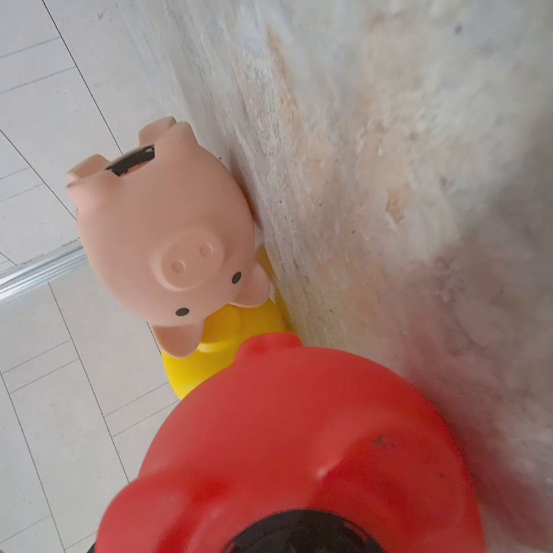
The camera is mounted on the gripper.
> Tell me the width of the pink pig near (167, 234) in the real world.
Approx. 9.2 cm
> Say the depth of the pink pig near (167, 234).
Approx. 22.0 cm
